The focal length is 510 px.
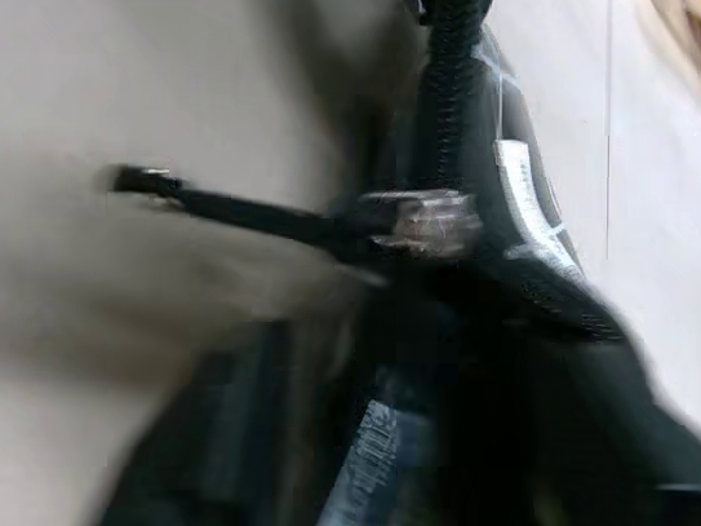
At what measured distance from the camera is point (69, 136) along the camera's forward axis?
4.34 inches

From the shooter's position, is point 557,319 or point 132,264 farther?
point 132,264

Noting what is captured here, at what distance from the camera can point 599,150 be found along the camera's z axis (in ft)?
1.00

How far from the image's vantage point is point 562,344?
0.239 ft

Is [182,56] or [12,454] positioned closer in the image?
[12,454]

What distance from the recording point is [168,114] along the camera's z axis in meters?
0.13

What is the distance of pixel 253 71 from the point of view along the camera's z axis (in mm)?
146

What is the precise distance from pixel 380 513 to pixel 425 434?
0.02 metres

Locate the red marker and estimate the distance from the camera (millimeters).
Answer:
(363, 480), 92 millimeters

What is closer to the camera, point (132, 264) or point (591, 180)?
point (132, 264)

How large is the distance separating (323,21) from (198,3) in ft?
0.15

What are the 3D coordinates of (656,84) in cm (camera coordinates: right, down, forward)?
(23.4, -13.6, 39.0)

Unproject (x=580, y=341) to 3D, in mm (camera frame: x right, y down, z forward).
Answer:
(32, 11, 71)

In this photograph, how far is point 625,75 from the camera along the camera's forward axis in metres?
0.35

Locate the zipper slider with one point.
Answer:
(418,221)

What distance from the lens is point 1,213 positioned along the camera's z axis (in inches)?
3.92

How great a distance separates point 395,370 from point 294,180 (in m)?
0.07

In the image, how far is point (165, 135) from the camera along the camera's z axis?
0.12m
